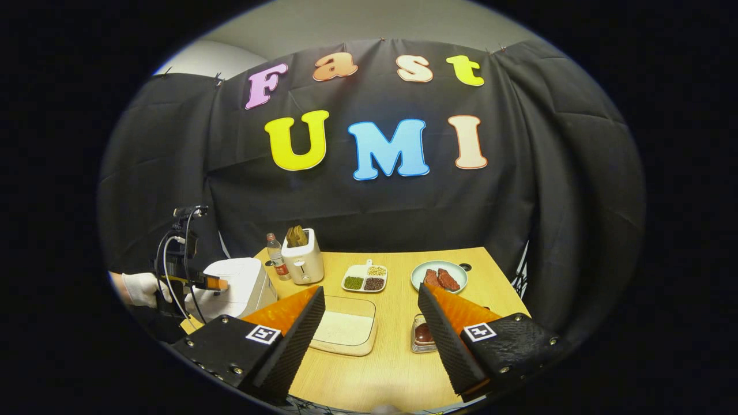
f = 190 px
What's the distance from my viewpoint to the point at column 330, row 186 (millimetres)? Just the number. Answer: 831
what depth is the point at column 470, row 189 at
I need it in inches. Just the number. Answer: 30.8
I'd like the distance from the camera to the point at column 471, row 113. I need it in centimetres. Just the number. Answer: 67.5
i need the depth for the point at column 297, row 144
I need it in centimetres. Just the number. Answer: 76.3
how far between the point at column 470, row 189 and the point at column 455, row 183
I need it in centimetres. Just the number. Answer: 8.6
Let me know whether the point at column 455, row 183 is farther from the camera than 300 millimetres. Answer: yes
